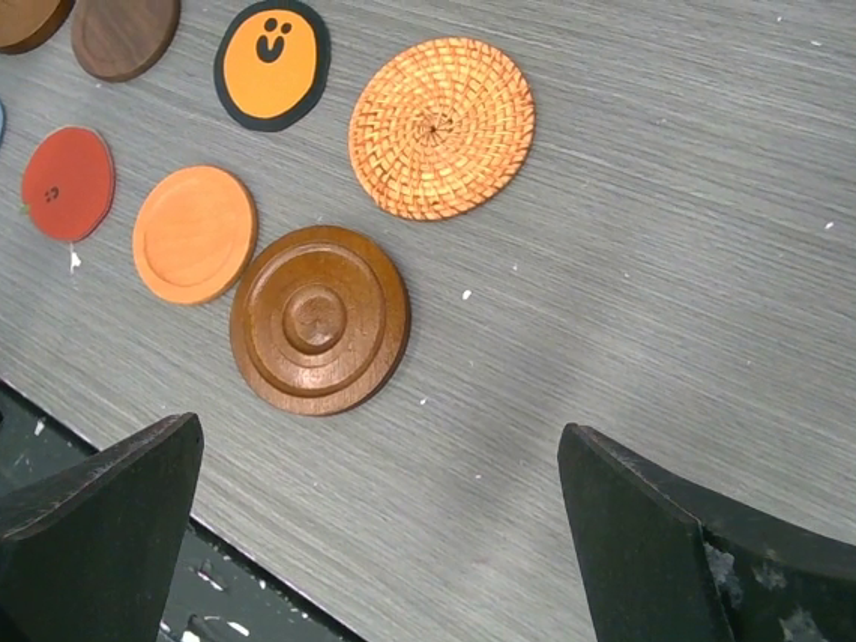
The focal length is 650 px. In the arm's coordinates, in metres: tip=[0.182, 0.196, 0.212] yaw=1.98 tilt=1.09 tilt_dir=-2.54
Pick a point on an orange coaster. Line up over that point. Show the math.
Orange coaster: at (194, 233)
Spot straight below the gripper: (514, 458)
Gap right in the image ≈ -0.194 m
Gap up in the image ≈ 0.141 m
Image right, in the arm's axes = (cos(yaw), sin(yaw)) = (cos(1.98), sin(1.98)) = (-0.398, 0.917)
Image up, in the arm's axes = (-sin(yaw), cos(yaw)) = (-0.917, -0.398)
Move = gap right * image right + gap up * image up = -0.194 * (-0.398, 0.917) + 0.141 * (-0.917, -0.398) = (-0.052, -0.234) m
Goal = tip + move = (0.182, 0.196) + (-0.052, -0.234) = (0.130, -0.038) m
Distance to move = sqrt((-0.052)^2 + (-0.234)^2) = 0.240 m
Already lined up (within 0.02 m)? 0.240 >= 0.02, so no
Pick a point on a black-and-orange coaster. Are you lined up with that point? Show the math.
Black-and-orange coaster: at (274, 45)
Spot straight below the gripper: (514, 458)
Gap right in the image ≈ -0.141 m
Gap up in the image ≈ 0.261 m
Image right, in the arm's axes = (cos(yaw), sin(yaw)) = (cos(1.98), sin(1.98)) = (-0.398, 0.917)
Image up, in the arm's axes = (-sin(yaw), cos(yaw)) = (-0.917, -0.398)
Move = gap right * image right + gap up * image up = -0.141 * (-0.398, 0.917) + 0.261 * (-0.917, -0.398) = (-0.183, -0.233) m
Goal = tip + move = (0.182, 0.196) + (-0.183, -0.233) = (-0.001, -0.037) m
Distance to move = sqrt((-0.183)^2 + (-0.233)^2) = 0.296 m
Lined up (within 0.02 m)? 0.296 >= 0.02, so no
